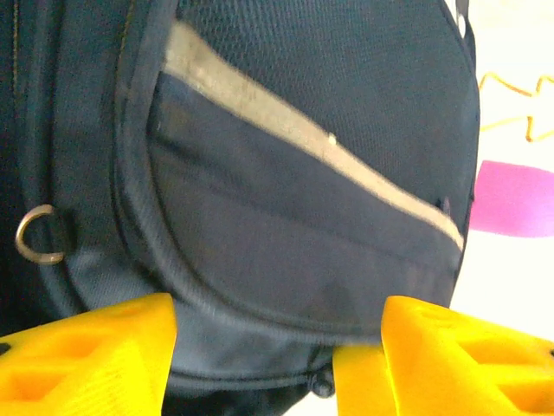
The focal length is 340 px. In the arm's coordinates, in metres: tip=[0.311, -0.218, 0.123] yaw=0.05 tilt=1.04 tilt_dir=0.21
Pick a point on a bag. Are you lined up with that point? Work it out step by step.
Bag: pixel (297, 227)
Going straight down, the gripper lands at: (252, 301)
Gap right in the image ~ 0.026 m
Gap up in the image ~ 0.014 m
Image right, in the arm's axes = (cos(yaw), sin(yaw)) = (cos(0.05), sin(0.05)) = (0.999, 0.050)
Image up, in the arm's axes = (-sin(yaw), cos(yaw)) = (-0.050, 0.999)
Move = gap right * image right + gap up * image up = 0.026 * (0.999, 0.050) + 0.014 * (-0.050, 0.999) = (0.025, 0.015) m
Goal = tip + move = (0.311, -0.218) + (0.025, 0.015) = (0.336, -0.203) m
Length of the move = sqrt(0.025**2 + 0.015**2) = 0.029 m
Lined up (within 0.02 m)? 0.029 >= 0.02, so no
